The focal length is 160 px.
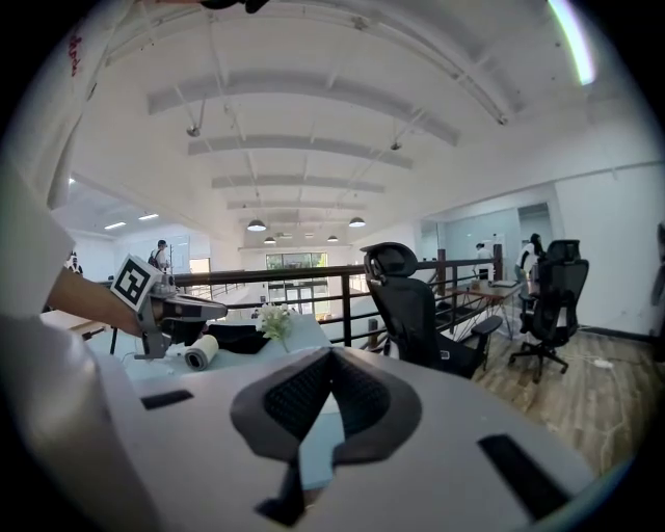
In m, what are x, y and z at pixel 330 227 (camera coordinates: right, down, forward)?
(-0.192, -1.748, 6.538)

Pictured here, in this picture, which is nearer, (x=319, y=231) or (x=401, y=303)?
(x=401, y=303)

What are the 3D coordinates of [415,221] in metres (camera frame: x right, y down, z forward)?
(2.393, -1.394, 4.329)

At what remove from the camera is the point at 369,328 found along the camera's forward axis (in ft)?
9.388

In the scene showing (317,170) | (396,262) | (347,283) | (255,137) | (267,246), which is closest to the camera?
(396,262)

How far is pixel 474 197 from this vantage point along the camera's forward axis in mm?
2375

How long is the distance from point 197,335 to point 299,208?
571.5 centimetres

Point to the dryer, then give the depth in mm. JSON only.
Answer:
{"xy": [201, 351], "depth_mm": 330}

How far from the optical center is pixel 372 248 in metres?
0.660

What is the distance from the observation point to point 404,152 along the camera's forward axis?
10.476ft

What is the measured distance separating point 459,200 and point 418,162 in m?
1.709

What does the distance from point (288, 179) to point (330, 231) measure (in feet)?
9.566

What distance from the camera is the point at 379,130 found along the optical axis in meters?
2.547

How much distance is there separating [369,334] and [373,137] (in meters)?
3.766

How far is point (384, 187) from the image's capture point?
5035mm

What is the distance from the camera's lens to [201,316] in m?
0.199

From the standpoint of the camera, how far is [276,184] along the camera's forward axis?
407.8cm

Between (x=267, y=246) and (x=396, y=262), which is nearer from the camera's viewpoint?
(x=396, y=262)
